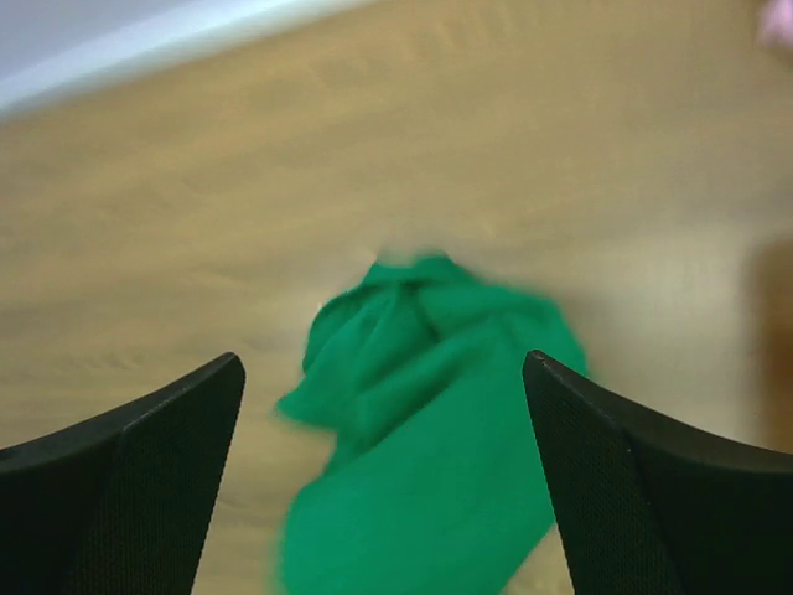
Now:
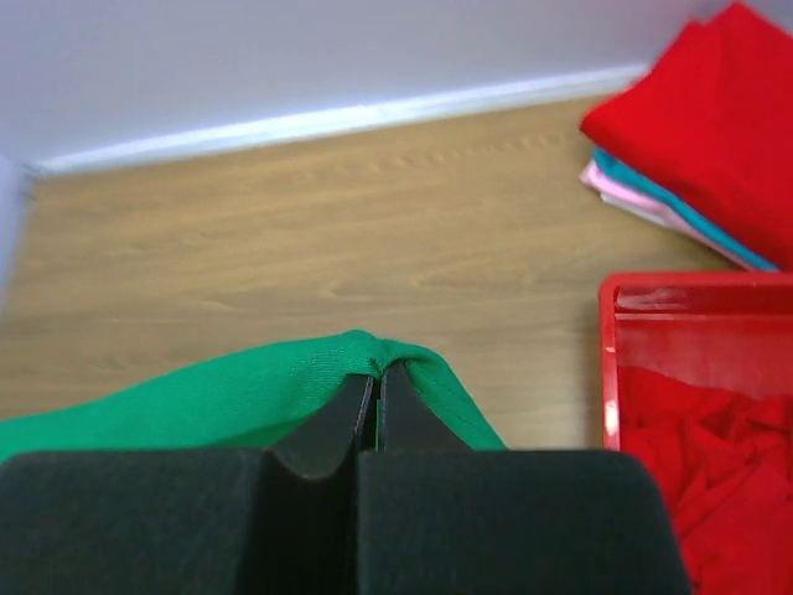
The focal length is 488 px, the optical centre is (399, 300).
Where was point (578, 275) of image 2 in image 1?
[753, 203]
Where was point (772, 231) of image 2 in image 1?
out of view
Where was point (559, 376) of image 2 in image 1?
[725, 364]
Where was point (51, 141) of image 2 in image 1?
out of view
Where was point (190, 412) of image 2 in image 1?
moved
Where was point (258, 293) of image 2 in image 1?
[271, 262]
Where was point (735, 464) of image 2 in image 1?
out of view
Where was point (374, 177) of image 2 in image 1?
[410, 71]
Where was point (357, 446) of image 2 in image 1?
on the gripper
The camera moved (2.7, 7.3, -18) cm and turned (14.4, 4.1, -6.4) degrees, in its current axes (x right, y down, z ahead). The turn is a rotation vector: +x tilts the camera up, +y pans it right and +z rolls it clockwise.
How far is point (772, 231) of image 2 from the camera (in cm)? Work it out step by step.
In image 1: out of view, so can't triangulate
Depth by eye ~ 41.7 cm
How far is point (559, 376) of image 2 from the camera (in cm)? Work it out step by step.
In image 1: (725, 364)
Lens distortion: small
Corrected for the turn = (725, 364) rotated by (-14.4, -4.1, 6.4) degrees = (683, 526)
Parallax in y = 526 - 376 = 150 px
Pixels from centre = 526 - 300 = 226 px
Depth = (focal length * move down - pixels from centre * move ahead) / parallax = (488 * 7.3 - 226 * (-18)) / 150 = (3562.4 - (-4068)) / 150 = 7630.4 / 150 = 50.9 cm
